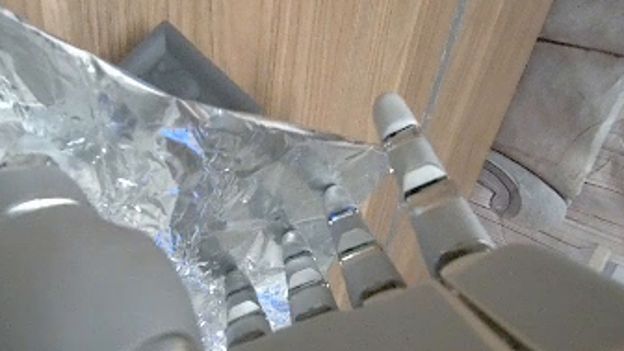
Input: When you look at this photo, can you tell me which of the two, pixel (600, 30) or pixel (329, 69), is positioned farther away from the camera that took it?
Output: pixel (600, 30)
Input: Give me the depth of pixel (448, 43). Use centimeters.
Output: about 42.4 cm
Input: Checking: how far is pixel (623, 134) from my camera right now (centimeters)?
Output: about 59.4 cm
Input: Which has the larger depth value, pixel (262, 32) or pixel (576, 2)?
Output: pixel (576, 2)
